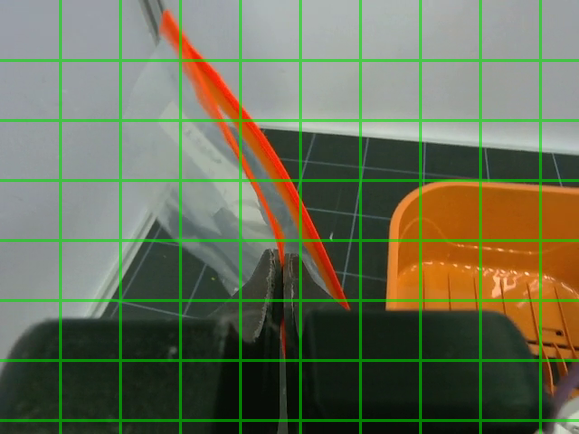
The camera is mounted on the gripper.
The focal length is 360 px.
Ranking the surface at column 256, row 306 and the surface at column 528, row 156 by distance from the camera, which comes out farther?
The surface at column 528, row 156
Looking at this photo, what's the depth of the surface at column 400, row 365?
0.032 metres
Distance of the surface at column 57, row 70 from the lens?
0.443 metres
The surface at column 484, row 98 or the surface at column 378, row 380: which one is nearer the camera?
The surface at column 378, row 380
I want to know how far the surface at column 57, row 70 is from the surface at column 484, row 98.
0.638 metres
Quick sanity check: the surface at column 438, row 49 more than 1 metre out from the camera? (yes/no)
No
